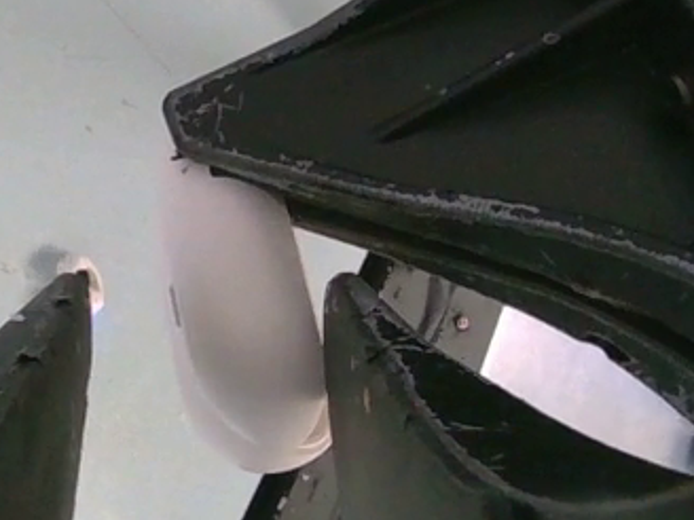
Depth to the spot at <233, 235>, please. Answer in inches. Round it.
Maybe 6 inches.
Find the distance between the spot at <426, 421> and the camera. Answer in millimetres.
I'd say 88 millimetres.
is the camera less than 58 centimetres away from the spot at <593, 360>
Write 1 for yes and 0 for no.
0
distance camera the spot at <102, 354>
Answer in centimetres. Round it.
40 centimetres or so.
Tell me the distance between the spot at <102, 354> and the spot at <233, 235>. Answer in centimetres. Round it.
My estimate is 27 centimetres.
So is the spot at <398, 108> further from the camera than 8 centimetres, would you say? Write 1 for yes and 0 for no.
1
